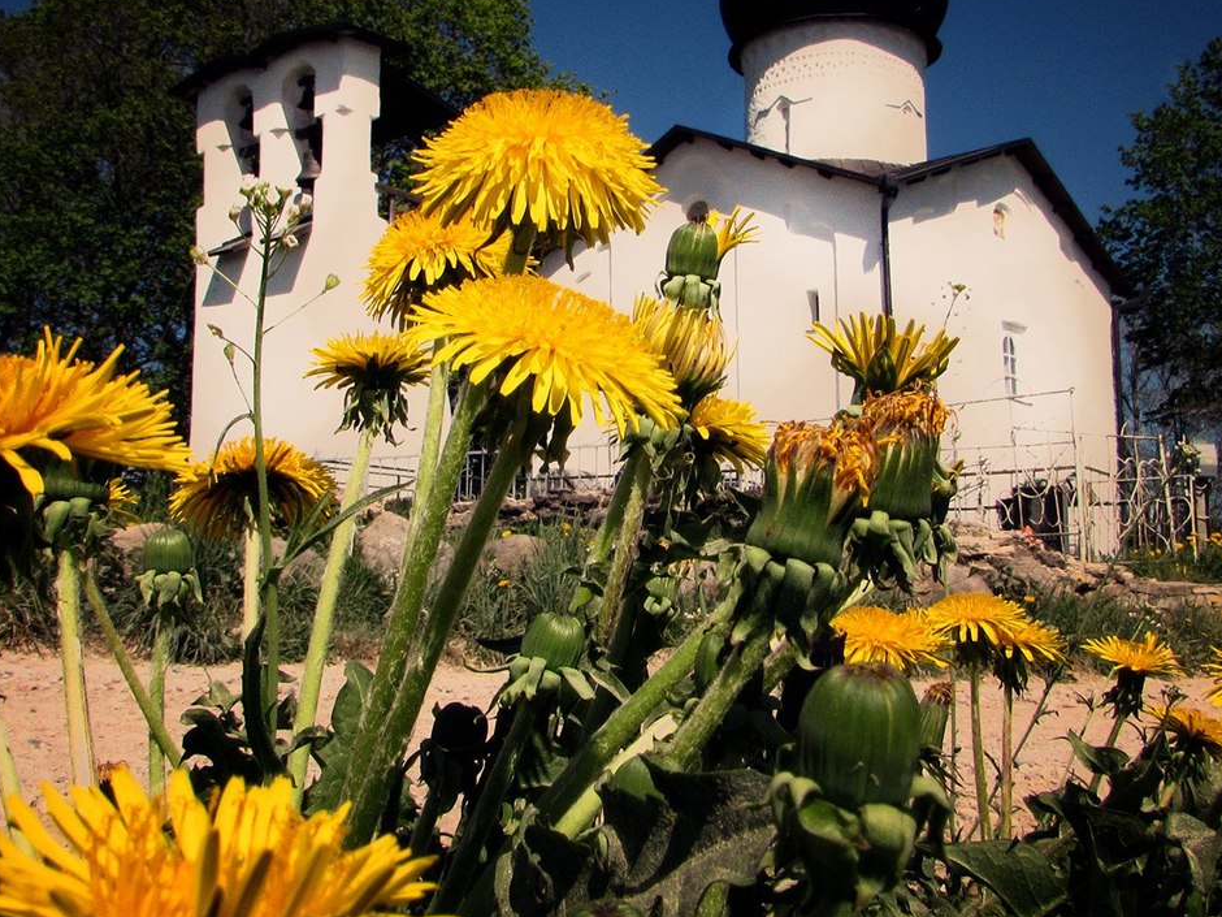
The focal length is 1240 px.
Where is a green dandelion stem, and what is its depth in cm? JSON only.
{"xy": [407, 627], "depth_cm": 21.0}
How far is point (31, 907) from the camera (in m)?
0.188
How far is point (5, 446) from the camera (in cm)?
19.8
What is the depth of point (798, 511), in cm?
21.3
